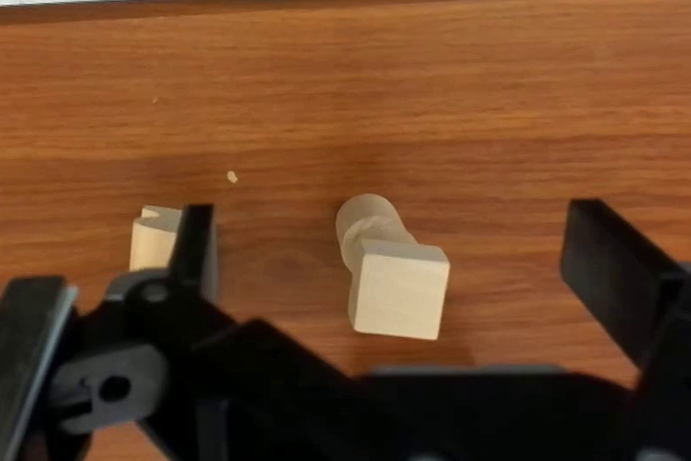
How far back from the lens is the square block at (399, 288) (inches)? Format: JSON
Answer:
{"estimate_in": 9.3}
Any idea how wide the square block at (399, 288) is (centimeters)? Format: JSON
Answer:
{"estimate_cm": 3.3}
